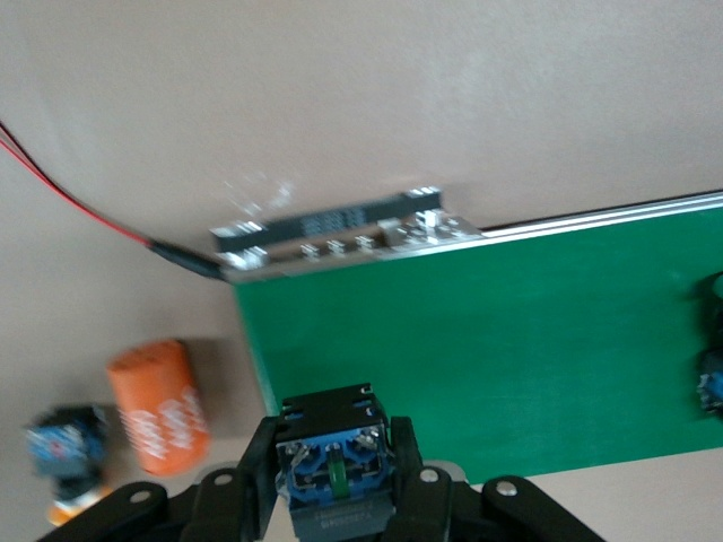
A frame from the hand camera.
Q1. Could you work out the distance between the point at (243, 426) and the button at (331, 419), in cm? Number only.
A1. 21.7

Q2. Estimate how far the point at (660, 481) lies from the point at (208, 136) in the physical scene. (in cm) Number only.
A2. 43.1

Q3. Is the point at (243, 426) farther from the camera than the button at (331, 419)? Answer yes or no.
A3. Yes.

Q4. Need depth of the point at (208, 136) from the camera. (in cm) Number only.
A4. 26.8

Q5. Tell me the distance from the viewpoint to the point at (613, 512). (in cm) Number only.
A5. 36.2

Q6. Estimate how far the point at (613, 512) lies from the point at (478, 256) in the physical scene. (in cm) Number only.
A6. 29.0

